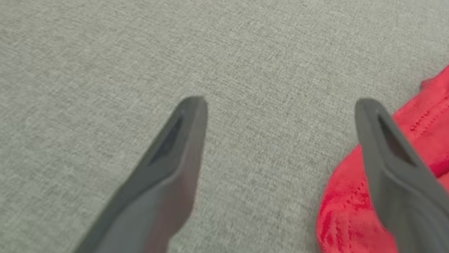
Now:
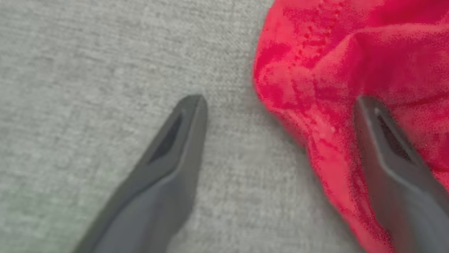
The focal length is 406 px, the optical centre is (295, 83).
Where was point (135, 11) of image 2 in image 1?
hidden
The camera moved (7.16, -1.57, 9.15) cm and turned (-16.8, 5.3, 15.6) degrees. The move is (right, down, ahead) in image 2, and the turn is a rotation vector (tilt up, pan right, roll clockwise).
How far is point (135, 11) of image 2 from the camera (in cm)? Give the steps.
Match in image 1: hidden, so can't triangulate
Depth by eye ≈ 11.2 cm
